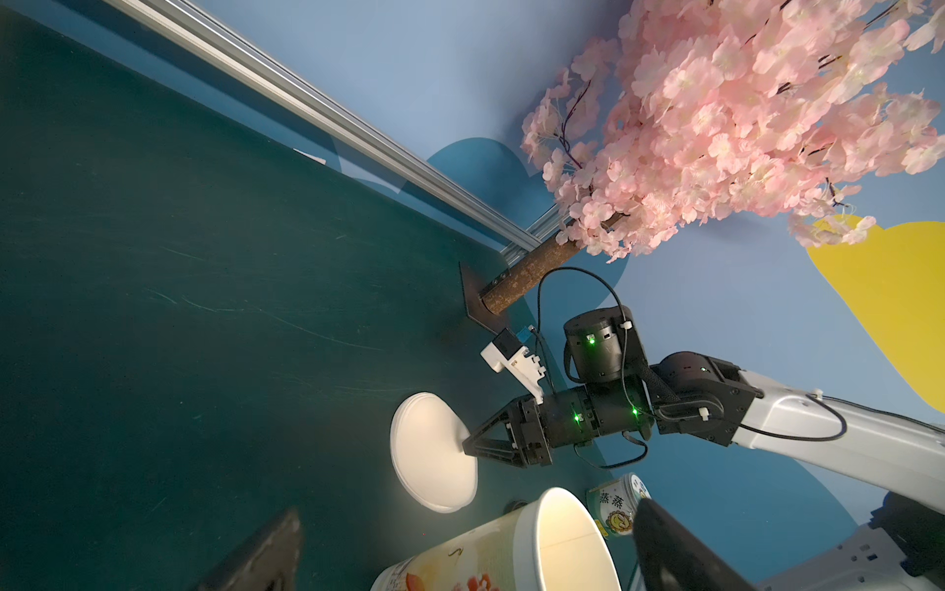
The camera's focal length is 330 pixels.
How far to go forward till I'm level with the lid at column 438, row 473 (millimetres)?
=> roughly 181 mm
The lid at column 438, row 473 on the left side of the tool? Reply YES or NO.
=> YES
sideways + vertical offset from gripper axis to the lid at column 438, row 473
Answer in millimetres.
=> left by 30 mm, then down by 211 mm
